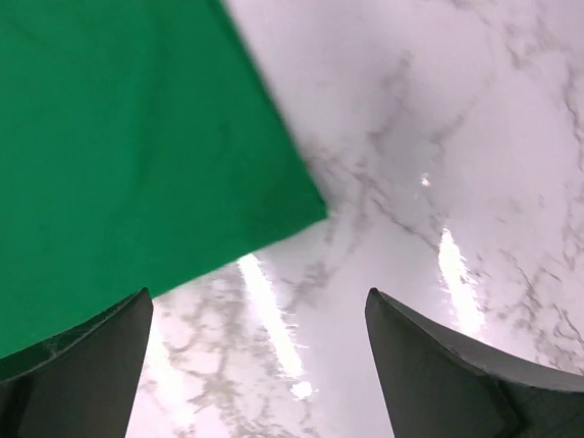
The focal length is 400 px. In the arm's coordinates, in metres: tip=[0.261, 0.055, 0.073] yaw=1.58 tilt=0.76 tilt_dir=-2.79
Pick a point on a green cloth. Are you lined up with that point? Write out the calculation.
Green cloth: at (117, 157)
Where the gripper would land if it went straight down: (292, 268)
Error right in the image: about -0.097 m
Error up in the image: about 0.058 m
Image right, in the arm's axes = (cos(yaw), sin(yaw)) = (cos(1.58), sin(1.58)) = (-0.009, 1.000)
Image up, in the arm's axes = (-sin(yaw), cos(yaw)) = (-1.000, -0.009)
Move = error right * image right + error up * image up = -0.097 * (-0.009, 1.000) + 0.058 * (-1.000, -0.009) = (-0.057, -0.098) m
New position = tip + move = (0.261, 0.055) + (-0.057, -0.098) = (0.204, -0.043) m
Distance to move = sqrt((-0.057)^2 + (-0.098)^2) = 0.113 m
Lined up (within 0.02 m)? 0.113 >= 0.02, so no
